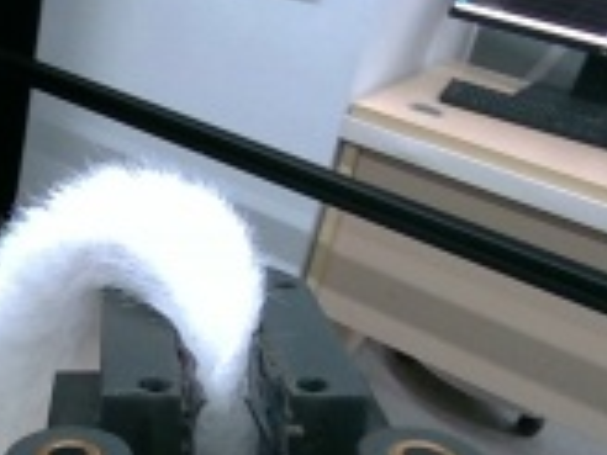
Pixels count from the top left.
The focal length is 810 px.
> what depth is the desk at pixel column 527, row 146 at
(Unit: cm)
Maybe 139 cm.
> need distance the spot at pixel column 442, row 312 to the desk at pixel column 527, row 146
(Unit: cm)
Around 31 cm.
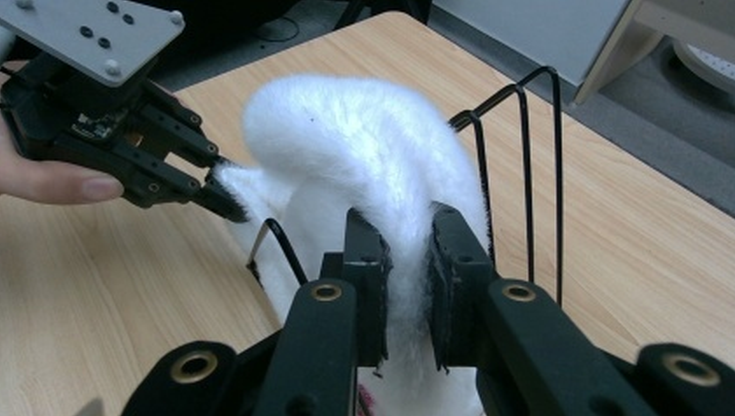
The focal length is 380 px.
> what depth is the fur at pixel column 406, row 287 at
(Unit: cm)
Maybe 9 cm.
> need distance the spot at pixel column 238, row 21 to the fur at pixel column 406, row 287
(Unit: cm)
Around 168 cm.
